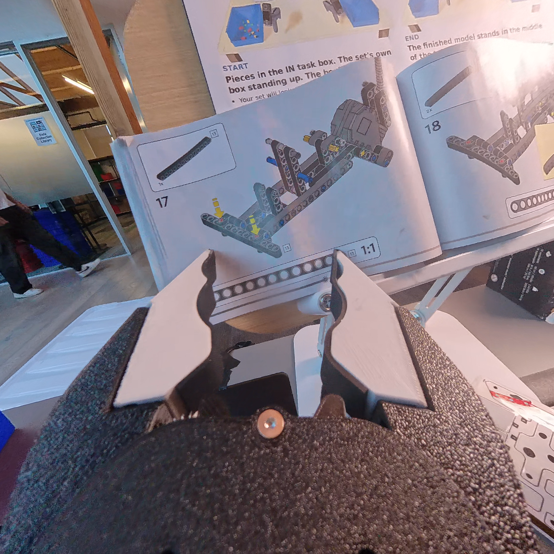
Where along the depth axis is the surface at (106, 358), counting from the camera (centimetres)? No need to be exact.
That's 7 cm.
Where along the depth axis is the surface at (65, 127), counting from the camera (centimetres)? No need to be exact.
That's 276 cm.
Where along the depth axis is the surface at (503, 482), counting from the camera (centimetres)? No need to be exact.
That's 5 cm.
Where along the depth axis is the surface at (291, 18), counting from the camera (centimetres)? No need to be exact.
That's 15 cm.
